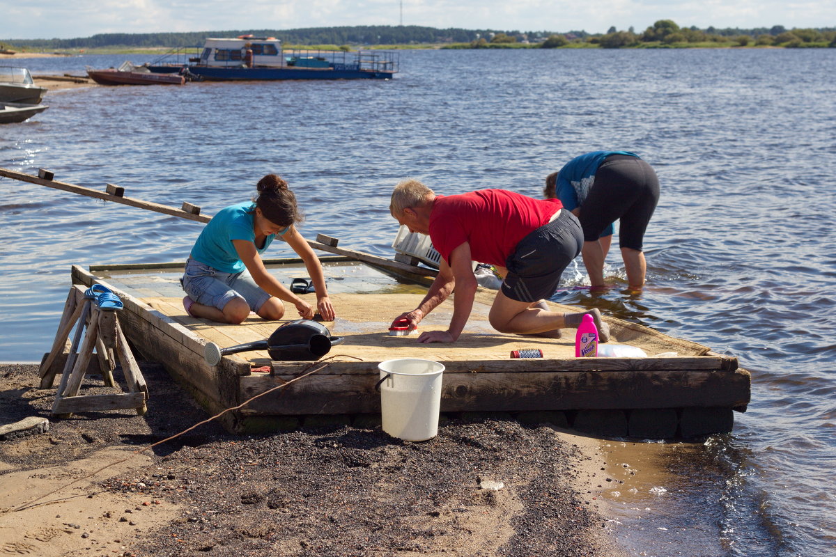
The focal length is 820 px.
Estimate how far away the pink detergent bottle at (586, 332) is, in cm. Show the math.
Endpoints: (586, 313), (586, 357)
Real span ≈ 27.7 cm
Span in the image = 357 − 313 = 44 px
Distance from the camera = focal length × real span ÷ span in the image = 820 × 27.7 ÷ 44 = 516.2 cm
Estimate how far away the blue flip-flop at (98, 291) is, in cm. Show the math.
Endpoints: (84, 297), (109, 288)
Real span ≈ 16.3 cm
Span in the image = √((109 − 84)² + (297 − 288)²) = 27 px
Distance from the camera = focal length × real span ÷ span in the image = 820 × 16.3 ÷ 27 = 495.0 cm
